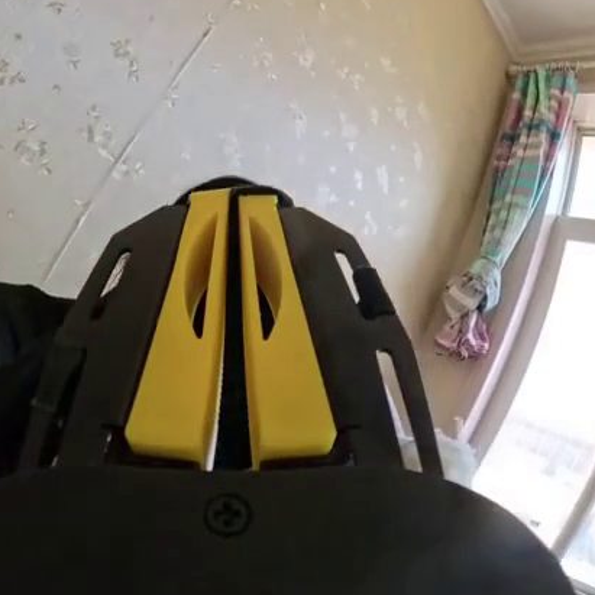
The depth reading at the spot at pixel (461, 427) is 6 feet.
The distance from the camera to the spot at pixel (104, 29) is 2 feet.
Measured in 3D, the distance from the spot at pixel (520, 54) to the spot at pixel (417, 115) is 4 feet.
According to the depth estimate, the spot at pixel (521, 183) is 6 feet from the camera.
